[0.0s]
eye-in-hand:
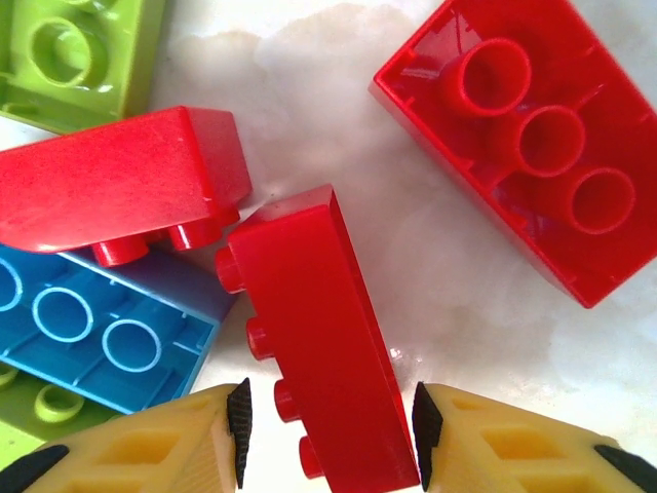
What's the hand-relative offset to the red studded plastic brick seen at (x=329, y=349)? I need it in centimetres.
Left 0.1 centimetres / up 2.3 centimetres / back 0.9 centimetres
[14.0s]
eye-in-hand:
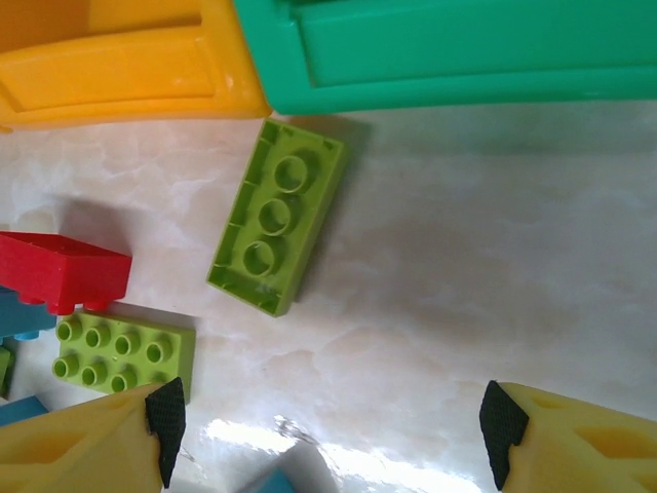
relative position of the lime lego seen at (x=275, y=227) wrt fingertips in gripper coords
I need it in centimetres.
Left 1.9 centimetres / up 1.7 centimetres / forward 6.5 centimetres
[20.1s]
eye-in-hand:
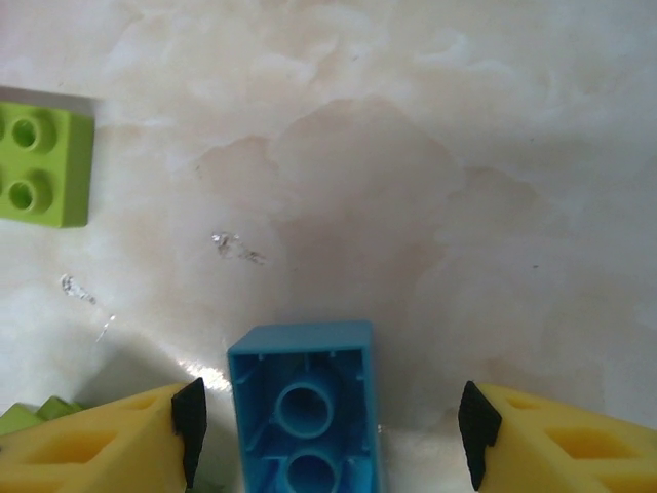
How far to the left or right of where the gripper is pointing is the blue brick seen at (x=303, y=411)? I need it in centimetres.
Left 0.7 centimetres
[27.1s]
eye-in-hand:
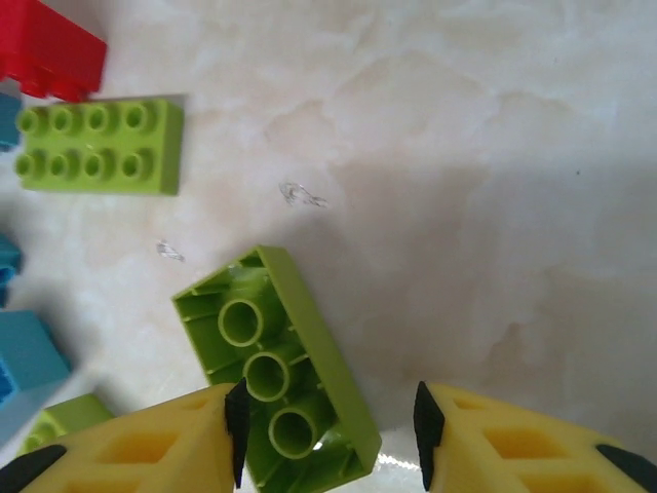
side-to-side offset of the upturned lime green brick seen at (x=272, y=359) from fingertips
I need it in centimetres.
Left 1.7 centimetres
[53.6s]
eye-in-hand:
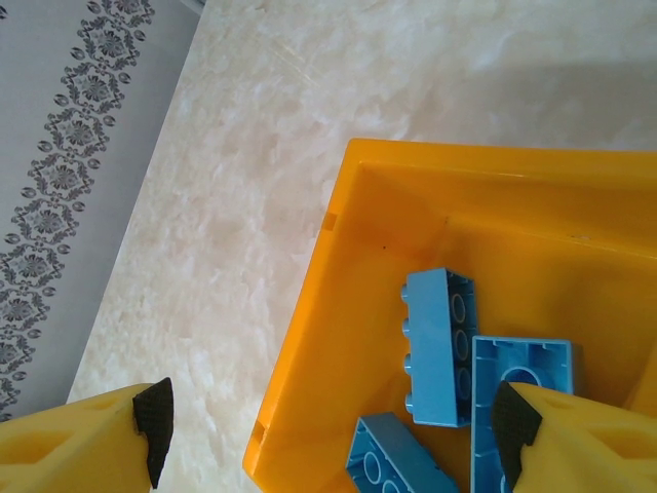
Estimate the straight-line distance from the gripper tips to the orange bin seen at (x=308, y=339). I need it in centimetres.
7.0 centimetres
